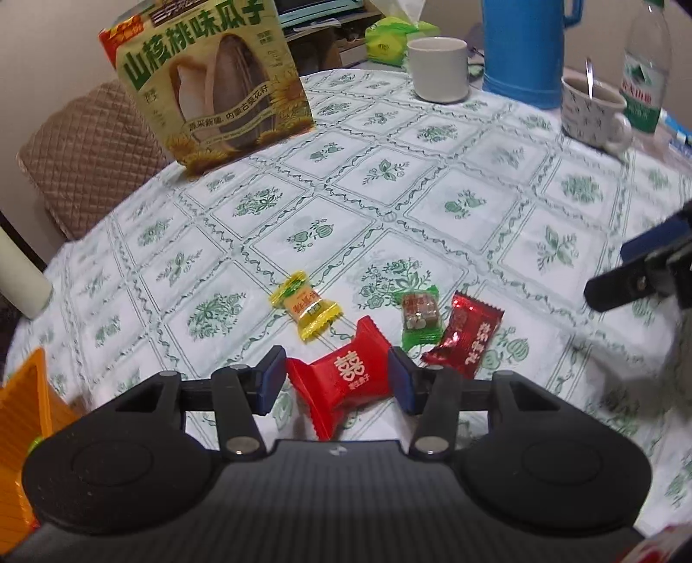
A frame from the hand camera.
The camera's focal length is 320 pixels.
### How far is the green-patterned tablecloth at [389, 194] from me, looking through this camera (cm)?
27.7 cm, roughly.

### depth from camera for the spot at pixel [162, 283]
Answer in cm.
Looks like 27.1 cm.

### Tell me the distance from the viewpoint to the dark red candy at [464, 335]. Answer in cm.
The dark red candy at [464, 335] sits about 16.8 cm away.

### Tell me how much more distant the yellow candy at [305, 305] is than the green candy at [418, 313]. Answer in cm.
The yellow candy at [305, 305] is farther by 2.7 cm.

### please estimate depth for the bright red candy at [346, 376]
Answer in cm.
Roughly 15.3 cm.

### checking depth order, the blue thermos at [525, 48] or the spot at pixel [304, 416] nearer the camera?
That's the spot at pixel [304, 416].

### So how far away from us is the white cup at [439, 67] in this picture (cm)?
Looks like 33.7 cm.

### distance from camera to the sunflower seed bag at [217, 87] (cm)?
Maybe 30.7 cm.

